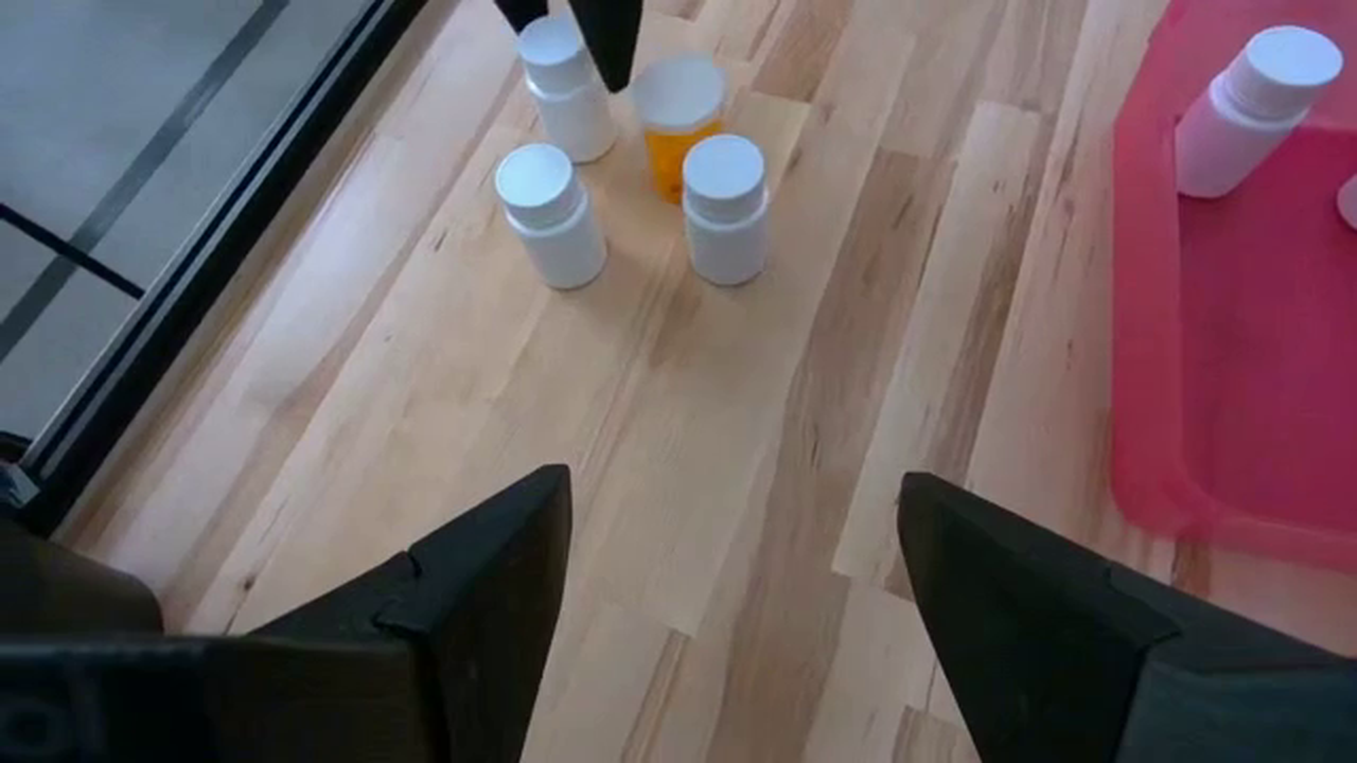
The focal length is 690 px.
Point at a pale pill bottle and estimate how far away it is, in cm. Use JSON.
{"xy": [548, 210], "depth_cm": 30.7}
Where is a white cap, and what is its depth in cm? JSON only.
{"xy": [1288, 62], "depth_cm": 29.0}
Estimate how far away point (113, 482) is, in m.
0.345
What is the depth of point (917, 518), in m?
0.101
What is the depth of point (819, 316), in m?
0.345
